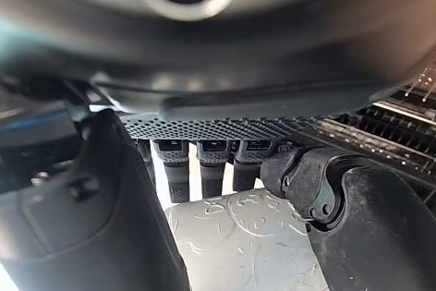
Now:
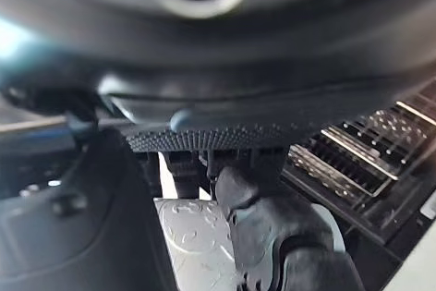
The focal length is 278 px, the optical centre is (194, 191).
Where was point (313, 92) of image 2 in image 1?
on the gripper
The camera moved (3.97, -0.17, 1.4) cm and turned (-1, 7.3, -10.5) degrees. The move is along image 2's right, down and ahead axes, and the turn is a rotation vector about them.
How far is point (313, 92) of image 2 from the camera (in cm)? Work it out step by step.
In image 1: it moves with the camera, so can't triangulate
Depth by eye: about 5.5 cm
